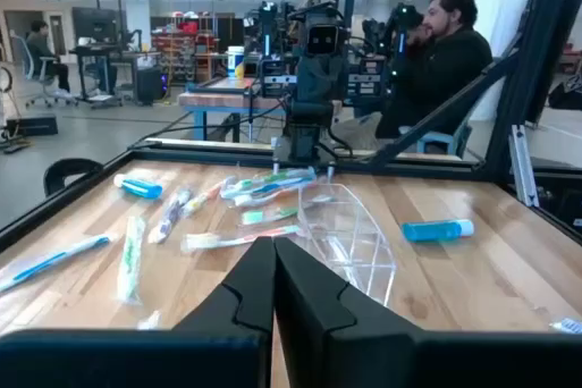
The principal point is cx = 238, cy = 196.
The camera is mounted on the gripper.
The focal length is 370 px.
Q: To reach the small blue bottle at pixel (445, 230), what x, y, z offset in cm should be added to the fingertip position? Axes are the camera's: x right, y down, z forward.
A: (25.7, 2.6, 35.9)
